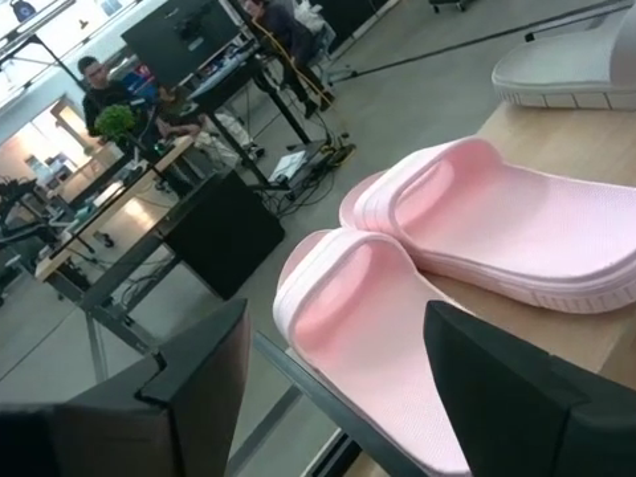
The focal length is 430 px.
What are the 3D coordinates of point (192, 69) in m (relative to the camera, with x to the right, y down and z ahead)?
(-0.812, -1.094, 2.746)

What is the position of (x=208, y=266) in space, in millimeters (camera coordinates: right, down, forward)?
(-649, 169, 2520)

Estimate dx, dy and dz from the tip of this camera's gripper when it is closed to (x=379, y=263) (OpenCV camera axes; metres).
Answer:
(0.035, -0.004, 0.174)

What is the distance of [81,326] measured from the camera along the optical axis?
11.747 ft

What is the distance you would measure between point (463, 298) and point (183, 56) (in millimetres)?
2869

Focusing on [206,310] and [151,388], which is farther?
[206,310]

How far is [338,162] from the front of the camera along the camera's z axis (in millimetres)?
3098

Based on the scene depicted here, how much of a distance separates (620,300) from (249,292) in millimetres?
2415

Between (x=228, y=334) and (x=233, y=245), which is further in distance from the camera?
(x=233, y=245)

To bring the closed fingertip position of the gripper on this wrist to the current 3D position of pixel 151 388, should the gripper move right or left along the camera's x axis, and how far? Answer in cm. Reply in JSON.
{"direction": "left", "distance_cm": 2.9}

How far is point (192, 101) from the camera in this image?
2.808 metres

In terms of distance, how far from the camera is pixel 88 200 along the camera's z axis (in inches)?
109.49

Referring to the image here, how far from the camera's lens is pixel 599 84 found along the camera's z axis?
32.0cm

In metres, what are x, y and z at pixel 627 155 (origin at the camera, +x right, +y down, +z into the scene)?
(0.204, -0.055, 0.291)

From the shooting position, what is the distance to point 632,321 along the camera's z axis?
21.3 centimetres

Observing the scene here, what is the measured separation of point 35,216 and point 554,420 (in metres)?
3.135

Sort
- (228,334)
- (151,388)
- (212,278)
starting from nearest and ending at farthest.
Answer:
(151,388) < (228,334) < (212,278)

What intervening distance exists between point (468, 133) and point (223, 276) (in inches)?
63.90

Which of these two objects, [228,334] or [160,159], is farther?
[160,159]

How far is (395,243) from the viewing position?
0.285 meters

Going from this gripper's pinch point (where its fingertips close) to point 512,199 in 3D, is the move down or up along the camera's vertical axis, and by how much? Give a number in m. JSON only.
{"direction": "up", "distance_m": 0.046}

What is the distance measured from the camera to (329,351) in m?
0.266

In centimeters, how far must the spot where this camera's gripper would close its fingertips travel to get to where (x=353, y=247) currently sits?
17.1

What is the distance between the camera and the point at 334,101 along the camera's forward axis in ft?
13.336

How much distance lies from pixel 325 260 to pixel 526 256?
12.2 cm

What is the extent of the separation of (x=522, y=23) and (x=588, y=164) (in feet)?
10.652

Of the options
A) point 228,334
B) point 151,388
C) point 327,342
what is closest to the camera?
point 151,388
